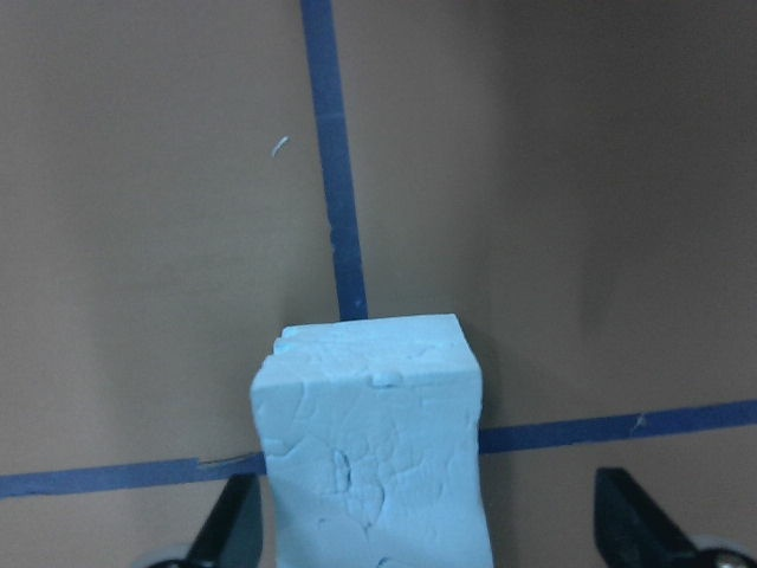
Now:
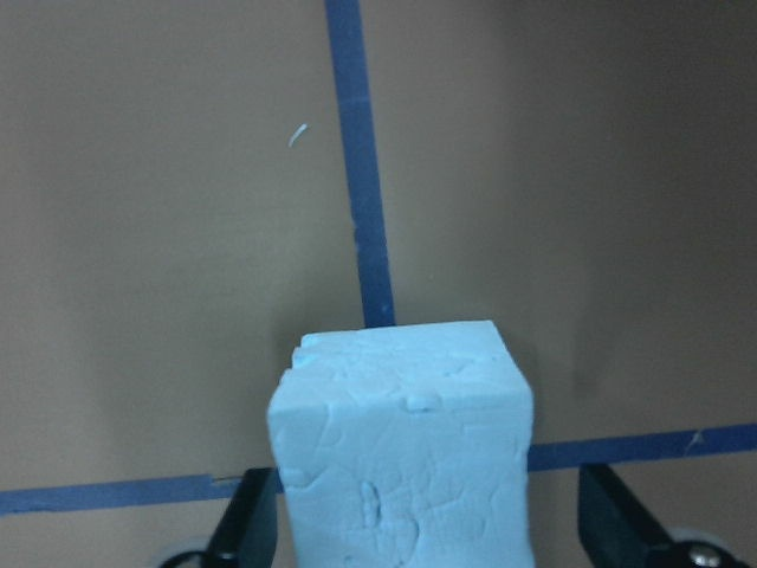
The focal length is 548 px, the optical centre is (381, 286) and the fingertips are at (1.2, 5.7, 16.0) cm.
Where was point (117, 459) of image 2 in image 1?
[110, 445]
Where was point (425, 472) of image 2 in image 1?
[389, 441]
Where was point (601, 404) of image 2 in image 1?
[554, 390]
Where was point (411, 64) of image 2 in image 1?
[381, 84]
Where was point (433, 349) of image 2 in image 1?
[400, 337]
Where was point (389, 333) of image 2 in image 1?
[362, 324]
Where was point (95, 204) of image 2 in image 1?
[94, 206]
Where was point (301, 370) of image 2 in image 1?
[281, 356]
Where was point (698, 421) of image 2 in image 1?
[641, 406]
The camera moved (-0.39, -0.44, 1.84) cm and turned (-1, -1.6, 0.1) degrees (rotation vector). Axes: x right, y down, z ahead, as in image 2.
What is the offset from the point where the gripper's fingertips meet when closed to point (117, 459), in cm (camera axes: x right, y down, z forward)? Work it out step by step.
Same point in image 1: (110, 445)
Lens distortion: small
Without the rotation = (110, 445) rotated by (1, 1.6, -0.1) degrees = (130, 433)
Parallax in y = 433 - 459 = -26 px
Pixels from centre = 433 - 286 = 147 px
Depth = (focal length × move down - pixels from centre × move ahead) / parallax = (548 × (-0.44) - 147 × 1.84) / (-26) = (-241.12 - 270.48) / (-26) = -511.6 / (-26) = 19.7 cm
Right of the camera = (x - centre x) × depth / focal length = (117 - 381) × 19.7 / 548 = -9.5 cm
Down from the camera = (y - centre y) × depth / focal length = (459 - 286) × 19.7 / 548 = 6.2 cm
Offset = (right, down, depth) - fingertips = (-9.5, 6.2, 19.7) - (1.2, 5.7, 16.0) = (-10.7, 0.5, 3.7) cm
Would closing now pinch that exact spot? no
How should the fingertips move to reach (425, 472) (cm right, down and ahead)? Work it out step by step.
Same point in image 1: (389, 441)
Lens distortion: small
Without the rotation = (389, 441) rotated by (1, 1.6, -0.1) degrees = (405, 431)
Parallax in y = 431 - 472 = -41 px
Pixels from centre = 431 - 286 = 145 px
Depth = (focal length × move down - pixels from centre × move ahead) / parallax = (548 × (-0.44) - 145 × 1.84) / (-41) = (-241.12 - 266.8) / (-41) = -507.92 / (-41) = 12.4 cm
Right of the camera = (x - centre x) × depth / focal length = (425 - 381) × 12.4 / 548 = 1.0 cm
Down from the camera = (y - centre y) × depth / focal length = (472 - 286) × 12.4 / 548 = 4.2 cm
Offset = (right, down, depth) - fingertips = (1.0, 4.2, 12.4) - (1.2, 5.7, 16.0) = (-0.2, -1.5, -3.6) cm
Would closing now pinch that exact spot? no
